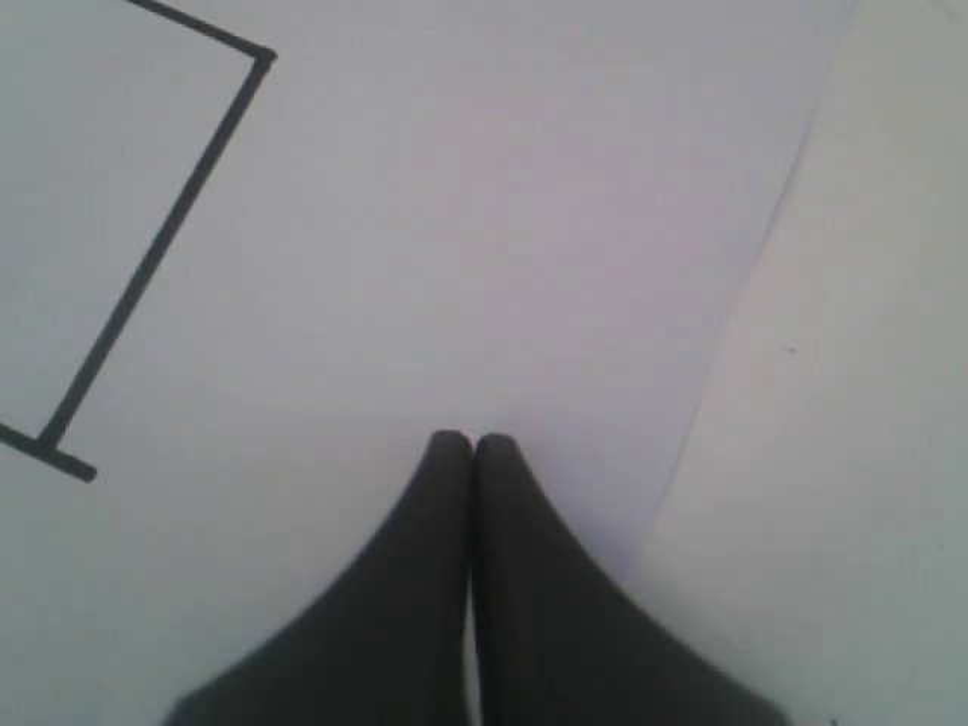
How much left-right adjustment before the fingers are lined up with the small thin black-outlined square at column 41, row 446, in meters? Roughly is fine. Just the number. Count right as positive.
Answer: -0.08
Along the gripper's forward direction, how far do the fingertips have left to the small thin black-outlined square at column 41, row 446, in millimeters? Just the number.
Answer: 14
